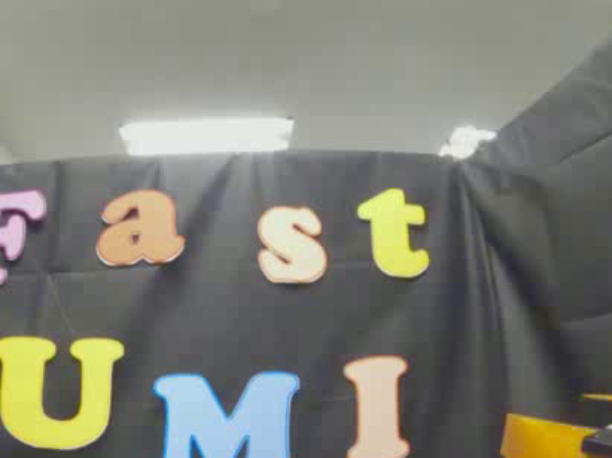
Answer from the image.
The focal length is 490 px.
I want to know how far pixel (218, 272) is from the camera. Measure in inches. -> around 50.9 in
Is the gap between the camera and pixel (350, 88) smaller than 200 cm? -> no
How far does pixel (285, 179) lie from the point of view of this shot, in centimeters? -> around 145.8 cm
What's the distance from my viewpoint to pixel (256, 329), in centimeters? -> around 124.6 cm
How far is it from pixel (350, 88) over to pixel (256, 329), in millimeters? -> around 2459 mm
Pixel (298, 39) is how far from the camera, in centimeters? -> around 273.5 cm
